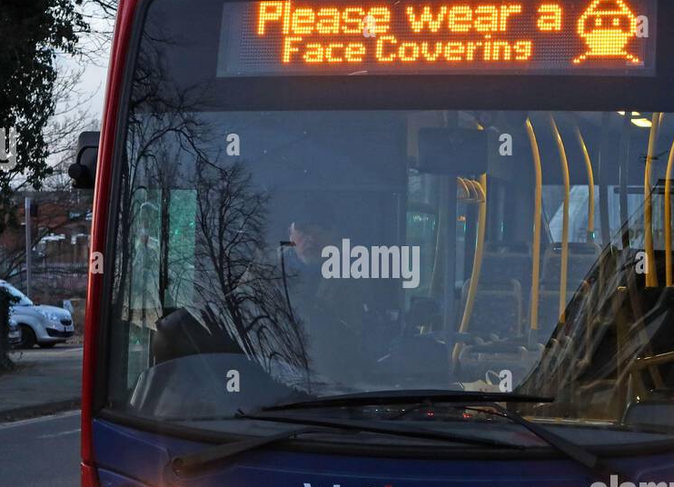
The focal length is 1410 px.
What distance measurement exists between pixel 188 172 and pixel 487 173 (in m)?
1.01

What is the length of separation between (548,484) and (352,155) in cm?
127

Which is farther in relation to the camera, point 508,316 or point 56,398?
point 56,398

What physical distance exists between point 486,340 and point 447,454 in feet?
1.44

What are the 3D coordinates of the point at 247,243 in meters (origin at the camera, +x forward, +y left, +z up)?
(4.68, 0.30, 0.00)

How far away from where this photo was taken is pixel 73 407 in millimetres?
21715

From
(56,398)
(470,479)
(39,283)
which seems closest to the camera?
(470,479)

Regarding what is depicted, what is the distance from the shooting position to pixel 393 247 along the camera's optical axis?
457 cm

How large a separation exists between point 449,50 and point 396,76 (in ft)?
0.64

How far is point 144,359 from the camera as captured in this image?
15.6 feet

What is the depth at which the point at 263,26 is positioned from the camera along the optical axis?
4.83 meters

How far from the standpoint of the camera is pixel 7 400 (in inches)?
845

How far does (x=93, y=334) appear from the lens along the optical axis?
4.83 metres

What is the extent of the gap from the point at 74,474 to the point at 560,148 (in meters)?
9.40

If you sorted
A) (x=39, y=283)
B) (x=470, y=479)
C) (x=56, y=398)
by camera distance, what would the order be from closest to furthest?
(x=470, y=479) < (x=56, y=398) < (x=39, y=283)

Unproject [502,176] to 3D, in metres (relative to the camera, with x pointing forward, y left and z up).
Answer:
(4.60, -0.54, 0.22)

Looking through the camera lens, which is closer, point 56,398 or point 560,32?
point 560,32

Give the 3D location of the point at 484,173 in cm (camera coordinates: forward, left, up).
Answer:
(461, -48, 23)

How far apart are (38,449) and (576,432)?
11888mm

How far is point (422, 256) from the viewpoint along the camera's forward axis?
454cm

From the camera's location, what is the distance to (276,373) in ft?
14.9

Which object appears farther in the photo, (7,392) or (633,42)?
(7,392)

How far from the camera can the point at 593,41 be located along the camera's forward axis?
4640 mm
